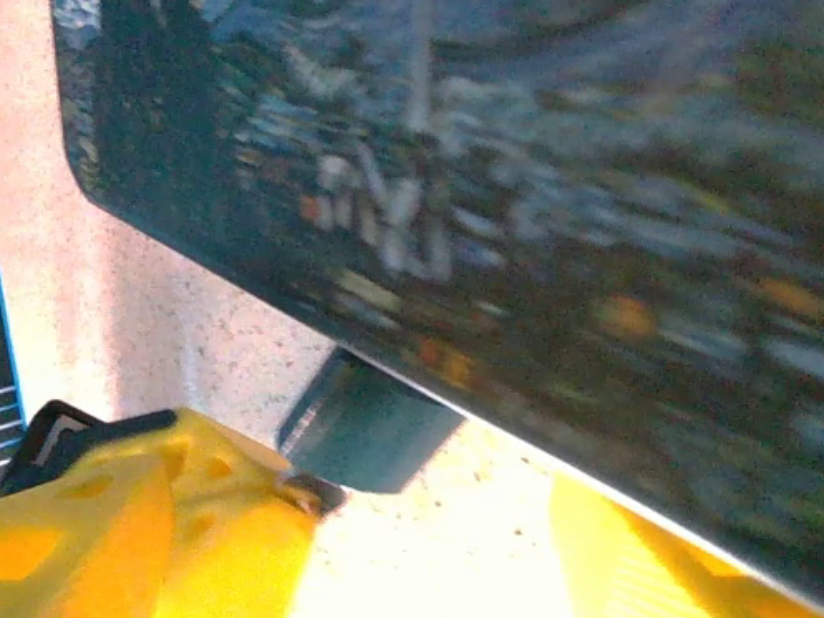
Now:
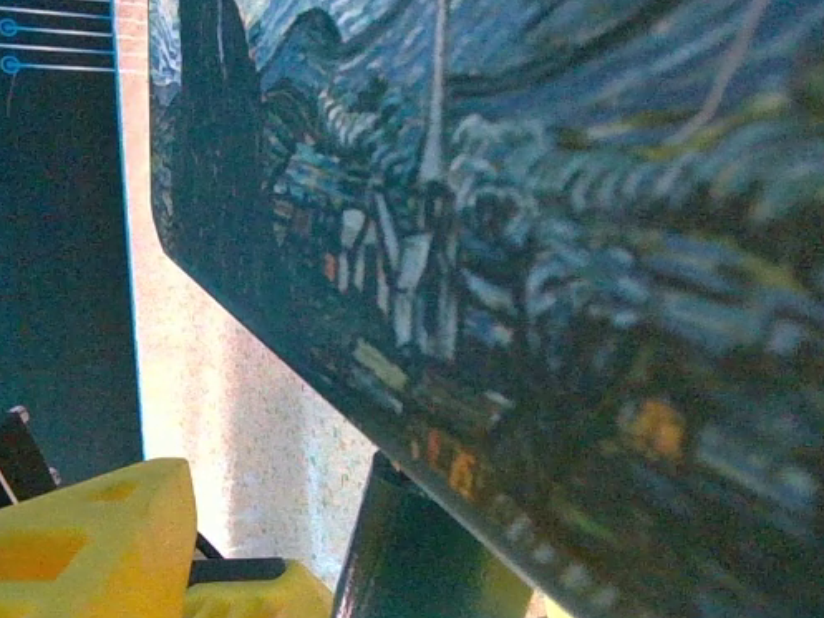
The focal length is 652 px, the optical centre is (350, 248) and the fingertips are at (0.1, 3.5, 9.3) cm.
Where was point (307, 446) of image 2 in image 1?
[195, 339]
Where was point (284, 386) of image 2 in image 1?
[167, 285]
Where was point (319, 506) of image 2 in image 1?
[209, 391]
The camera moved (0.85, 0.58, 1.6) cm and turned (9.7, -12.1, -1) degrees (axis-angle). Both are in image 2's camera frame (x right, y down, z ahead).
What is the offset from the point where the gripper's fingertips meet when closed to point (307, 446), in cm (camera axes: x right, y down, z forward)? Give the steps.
Match in image 1: (195, 339)
Lens distortion: small
Without the rotation = (195, 339) rotated by (-9.7, 12.1, 1) degrees = (330, 450)
Parallax in x = 330 − 307 = 23 px
Pixels from centre = 330 − 350 = -20 px
Depth = (focal length × move right − pixels from centre × move ahead) ÷ parallax = (652 × 0.85 − (-20) × 1.6) ÷ 23 = (554.2 − (-32)) ÷ 23 = 586.2 ÷ 23 = 25.5 cm
Right of the camera = (x − centre x) × depth ÷ focal length = (307 − 350) × 25.5 ÷ 652 = -1.7 cm
Down from the camera = (y − centre y) × depth ÷ focal length = (446 − 248) × 25.5 ÷ 652 = 7.7 cm
Offset = (right, down, depth) − fingertips = (-1.7, 7.7, 25.5) − (0.1, 3.5, 9.3) = (-1.8, 4.2, 16.2) cm
Would closing now pinch that exact spot? no
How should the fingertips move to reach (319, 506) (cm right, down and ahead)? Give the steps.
Match in image 1: (209, 391)
Lens distortion: small
Without the rotation = (209, 391) rotated by (-9.7, 12.1, 1) degrees = (342, 506)
Parallax in x = 342 − 319 = 23 px
Pixels from centre = 342 − 350 = -8 px
Depth = (focal length × move right − pixels from centre × move ahead) ÷ parallax = (652 × 0.85 − (-8) × 1.6) ÷ 23 = (554.2 − (-12.8)) ÷ 23 = 567 ÷ 23 = 24.7 cm
Right of the camera = (x − centre x) × depth ÷ focal length = (319 − 350) × 24.7 ÷ 652 = -1.2 cm
Down from the camera = (y − centre y) × depth ÷ focal length = (506 − 248) × 24.7 ÷ 652 = 9.8 cm
Offset = (right, down, depth) − fingertips = (-1.2, 9.8, 24.7) − (0.1, 3.5, 9.3) = (-1.3, 6.3, 15.4) cm
Would closing now pinch that exact spot? no
